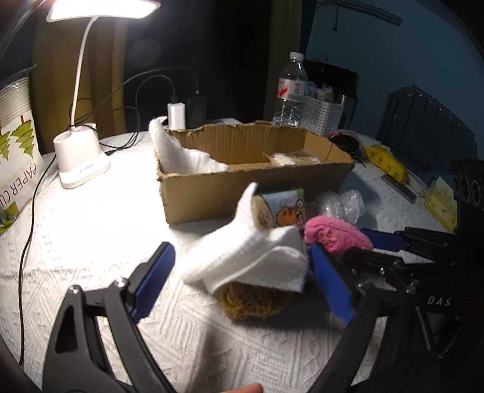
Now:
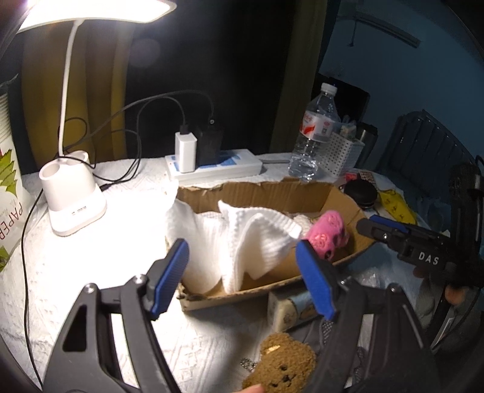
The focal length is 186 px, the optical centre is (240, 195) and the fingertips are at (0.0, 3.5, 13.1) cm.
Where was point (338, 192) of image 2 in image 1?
[312, 135]
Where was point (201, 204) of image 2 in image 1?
[187, 143]
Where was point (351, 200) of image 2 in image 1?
[327, 141]
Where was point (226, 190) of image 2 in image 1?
[207, 131]
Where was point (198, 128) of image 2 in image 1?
[186, 98]
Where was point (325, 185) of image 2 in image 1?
[299, 130]
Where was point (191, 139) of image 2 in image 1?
[180, 105]
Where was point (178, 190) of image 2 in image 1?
[168, 132]
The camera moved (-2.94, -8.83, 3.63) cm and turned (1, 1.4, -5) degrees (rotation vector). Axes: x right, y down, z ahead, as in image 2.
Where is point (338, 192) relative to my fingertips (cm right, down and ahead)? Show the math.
Same point in image 1: (312, 135)
Lens distortion: too large to triangulate
Depth ≈ 28.0 cm
Right of the camera ≈ 16.4 cm
Down from the camera ≈ -0.5 cm
From the fingertips = (right, down, depth) − fingertips = (16.4, -0.5, 28.0) − (0.0, 3.5, 13.1) = (16.4, -4.0, 14.9) cm
Between the fingers? no
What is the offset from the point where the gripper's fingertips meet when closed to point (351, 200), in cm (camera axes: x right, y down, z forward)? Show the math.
Same point in image 1: (327, 141)
Lens distortion: too large to triangulate
Depth ≈ 25.7 cm
Right of the camera ≈ 17.7 cm
Down from the camera ≈ 0.8 cm
From the fingertips = (right, down, depth) − fingertips = (17.7, 0.8, 25.7) − (0.0, 3.5, 13.1) = (17.7, -2.7, 12.6) cm
Between the fingers? no
